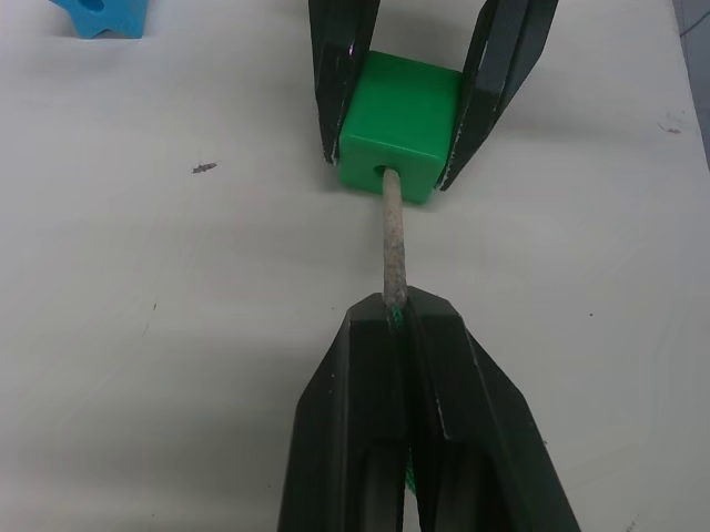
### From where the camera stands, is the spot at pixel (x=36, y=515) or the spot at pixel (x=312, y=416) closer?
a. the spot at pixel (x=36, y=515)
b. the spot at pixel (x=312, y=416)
b.

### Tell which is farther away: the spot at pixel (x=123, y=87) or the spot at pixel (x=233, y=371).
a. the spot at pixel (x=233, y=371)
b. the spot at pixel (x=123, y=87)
b.

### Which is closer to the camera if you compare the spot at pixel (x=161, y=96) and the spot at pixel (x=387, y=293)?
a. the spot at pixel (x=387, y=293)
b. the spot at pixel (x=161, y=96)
a.

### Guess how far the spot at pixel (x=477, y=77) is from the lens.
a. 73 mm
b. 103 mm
b.

